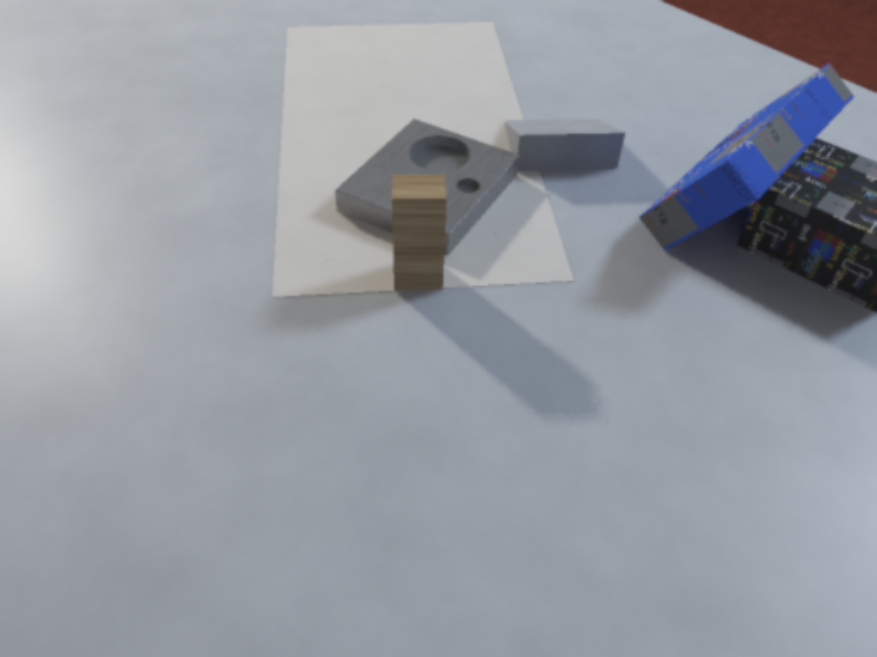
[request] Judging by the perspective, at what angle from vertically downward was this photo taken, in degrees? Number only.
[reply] 42
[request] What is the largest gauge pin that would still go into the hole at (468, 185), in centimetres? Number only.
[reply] 2
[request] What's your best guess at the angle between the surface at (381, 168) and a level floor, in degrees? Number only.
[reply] 0
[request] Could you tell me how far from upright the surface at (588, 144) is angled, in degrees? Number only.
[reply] 0
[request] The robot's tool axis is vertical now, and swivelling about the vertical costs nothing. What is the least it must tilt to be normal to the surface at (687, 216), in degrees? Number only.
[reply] 90
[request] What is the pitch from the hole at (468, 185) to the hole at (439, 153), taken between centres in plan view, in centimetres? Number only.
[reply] 5
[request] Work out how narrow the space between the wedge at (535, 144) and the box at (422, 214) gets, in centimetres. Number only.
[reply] 13
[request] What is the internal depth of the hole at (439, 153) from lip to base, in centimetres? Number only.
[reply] 1
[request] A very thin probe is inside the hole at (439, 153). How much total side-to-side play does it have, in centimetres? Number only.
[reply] 5
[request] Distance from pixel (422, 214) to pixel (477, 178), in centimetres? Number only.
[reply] 12
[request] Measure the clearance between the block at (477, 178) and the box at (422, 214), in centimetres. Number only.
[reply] 1
